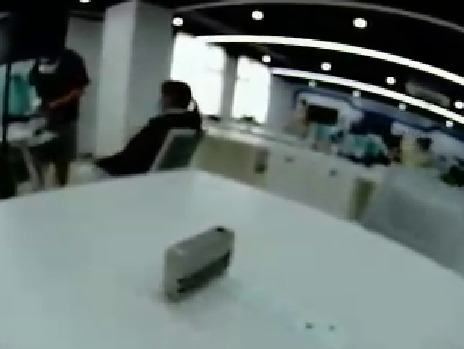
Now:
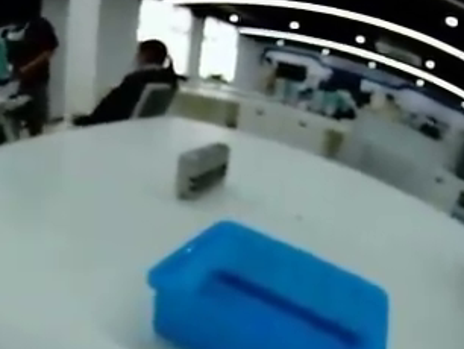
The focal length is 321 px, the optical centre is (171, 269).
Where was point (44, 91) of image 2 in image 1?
[73, 127]
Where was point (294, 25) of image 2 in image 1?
[326, 66]
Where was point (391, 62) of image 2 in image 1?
[421, 104]
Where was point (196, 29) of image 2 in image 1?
[229, 68]
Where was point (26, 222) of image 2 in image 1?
out of view
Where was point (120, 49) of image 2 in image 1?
[151, 88]
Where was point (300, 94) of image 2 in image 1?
[332, 138]
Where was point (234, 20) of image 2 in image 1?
[267, 60]
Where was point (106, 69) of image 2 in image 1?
[137, 107]
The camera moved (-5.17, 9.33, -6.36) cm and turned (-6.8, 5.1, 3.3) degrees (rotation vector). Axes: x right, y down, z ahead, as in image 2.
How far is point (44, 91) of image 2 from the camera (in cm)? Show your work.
In image 1: (73, 127)
Lens distortion: too large to triangulate
Depth: about 200.4 cm
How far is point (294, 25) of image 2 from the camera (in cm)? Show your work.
In image 1: (326, 66)
Lens distortion: too large to triangulate
Depth: about 388.8 cm
